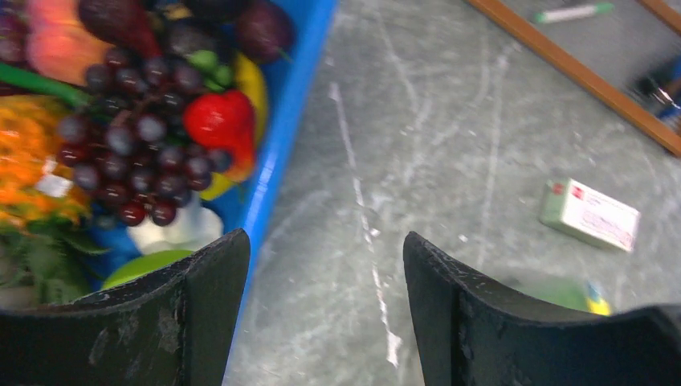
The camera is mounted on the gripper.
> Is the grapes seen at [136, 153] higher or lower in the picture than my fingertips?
higher
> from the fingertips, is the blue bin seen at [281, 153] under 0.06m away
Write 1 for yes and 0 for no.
0
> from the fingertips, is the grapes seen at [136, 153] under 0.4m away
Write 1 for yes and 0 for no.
1
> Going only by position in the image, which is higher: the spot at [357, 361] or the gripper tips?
the gripper tips
